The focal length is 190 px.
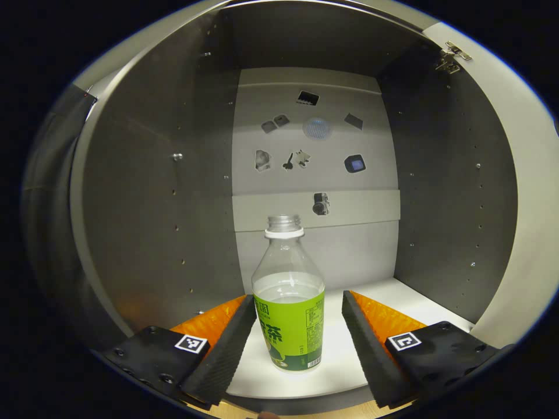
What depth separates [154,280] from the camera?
0.329ft

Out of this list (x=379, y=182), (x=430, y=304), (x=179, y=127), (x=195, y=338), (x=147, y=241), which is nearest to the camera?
(x=195, y=338)

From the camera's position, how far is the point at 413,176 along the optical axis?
0.307 metres

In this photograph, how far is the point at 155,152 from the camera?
0.367 ft

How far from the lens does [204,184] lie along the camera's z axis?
0.214 metres

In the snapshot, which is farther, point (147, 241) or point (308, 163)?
point (308, 163)

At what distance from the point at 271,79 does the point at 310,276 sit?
488 mm

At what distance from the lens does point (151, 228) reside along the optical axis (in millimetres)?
109

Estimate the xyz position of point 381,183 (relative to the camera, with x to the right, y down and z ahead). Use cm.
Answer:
(22.2, -6.6, 36.0)

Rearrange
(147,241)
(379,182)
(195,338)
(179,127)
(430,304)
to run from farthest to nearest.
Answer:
1. (379,182)
2. (430,304)
3. (179,127)
4. (147,241)
5. (195,338)

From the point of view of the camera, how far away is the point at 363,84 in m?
0.361

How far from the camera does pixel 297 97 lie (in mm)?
362

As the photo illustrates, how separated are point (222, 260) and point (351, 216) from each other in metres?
0.251

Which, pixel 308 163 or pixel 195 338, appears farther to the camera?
pixel 308 163

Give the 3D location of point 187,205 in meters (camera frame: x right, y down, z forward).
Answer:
(-0.092, -0.004, 0.170)

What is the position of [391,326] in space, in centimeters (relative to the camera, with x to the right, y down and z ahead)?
(6.5, 8.1, 7.5)

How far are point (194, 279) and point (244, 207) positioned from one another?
0.206 metres

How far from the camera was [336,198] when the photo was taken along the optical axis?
34.3 cm

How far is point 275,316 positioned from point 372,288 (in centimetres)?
32.5

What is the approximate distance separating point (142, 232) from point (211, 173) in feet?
0.515

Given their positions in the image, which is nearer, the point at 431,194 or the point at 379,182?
the point at 431,194

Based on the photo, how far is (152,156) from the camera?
10.9 centimetres

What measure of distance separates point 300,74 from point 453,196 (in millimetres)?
473
